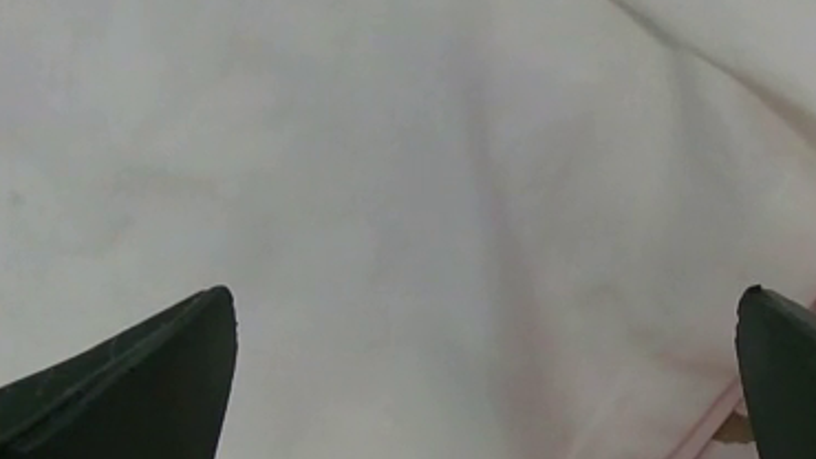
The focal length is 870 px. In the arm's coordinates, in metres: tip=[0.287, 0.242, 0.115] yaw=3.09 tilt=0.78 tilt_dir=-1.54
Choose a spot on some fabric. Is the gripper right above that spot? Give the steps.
Fabric: pixel (490, 16)
Where the gripper would land: (517, 232)
Offset right in the picture ≈ -0.007 m
Offset up in the picture ≈ 0.062 m
Picture right, in the arm's axes = (cos(yaw), sin(yaw)) = (cos(3.09), sin(3.09)) = (-0.999, 0.052)
Picture up, in the arm's axes = (-sin(yaw), cos(yaw)) = (-0.052, -0.999)
Move = offset right · picture right + offset up · picture up = -0.007 · (-0.999, 0.052) + 0.062 · (-0.052, -0.999) = (0.004, -0.062) m
Goal = tip + move = (0.287, 0.242) + (0.004, -0.062) = (0.291, 0.180) m
Distance to move = √(0.004² + (-0.062)²) = 0.062 m
Lined up (within 0.02 m)? 0.062 ≥ 0.02, so no
